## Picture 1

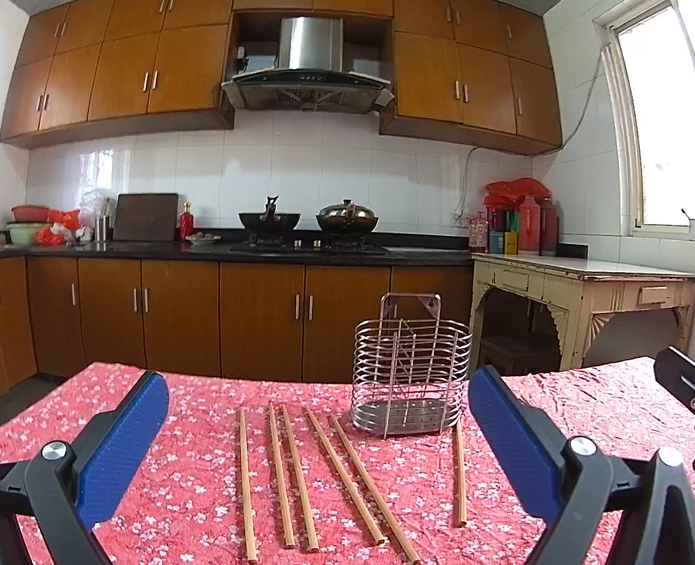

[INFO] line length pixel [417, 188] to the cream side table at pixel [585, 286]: 1.39 m
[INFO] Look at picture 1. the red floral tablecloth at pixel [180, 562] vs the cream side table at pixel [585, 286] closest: The red floral tablecloth
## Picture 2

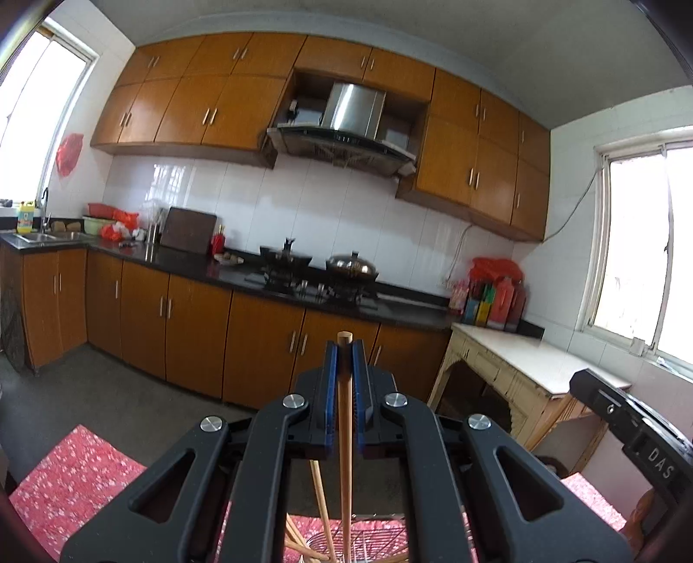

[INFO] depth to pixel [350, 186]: 1.71 m
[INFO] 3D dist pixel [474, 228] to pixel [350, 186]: 0.97 m
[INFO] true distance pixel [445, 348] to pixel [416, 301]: 0.55 m
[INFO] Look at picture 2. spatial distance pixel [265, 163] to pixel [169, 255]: 0.83 m
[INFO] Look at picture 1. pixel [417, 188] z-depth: 2.07 m
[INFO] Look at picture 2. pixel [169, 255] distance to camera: 1.34 m
